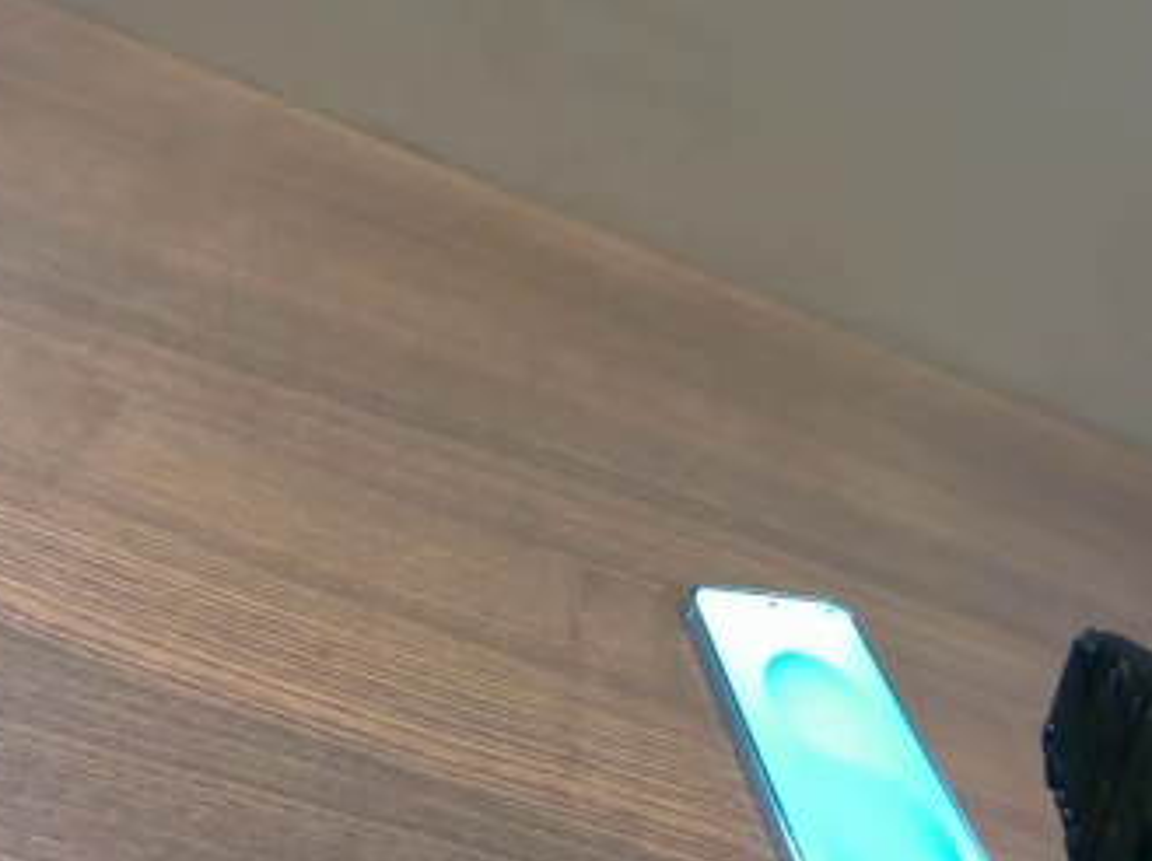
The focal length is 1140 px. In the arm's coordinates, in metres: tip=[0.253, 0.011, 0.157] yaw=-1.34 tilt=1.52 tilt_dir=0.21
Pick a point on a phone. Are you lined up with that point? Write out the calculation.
Phone: at (877, 845)
Going straight down, the gripper lands: below the picture
Offset right in the picture ≈ 0.189 m
Offset up in the picture ≈ 0.145 m
Picture right, in the arm's axes = (cos(yaw), sin(yaw)) = (cos(-1.34), sin(-1.34)) = (0.229, -0.973)
Picture up, in the arm's axes = (-sin(yaw), cos(yaw)) = (0.973, 0.229)
Move = offset right · picture right + offset up · picture up = 0.189 · (0.229, -0.973) + 0.145 · (0.973, 0.229) = (0.184, -0.151) m
Target = tip + move = (0.253, 0.011) + (0.184, -0.151) = (0.437, -0.140) m
Length of the move = √(0.184² + (-0.151)²) = 0.238 m
Lined up (within 0.02 m)? 0.238 ≥ 0.02, so no
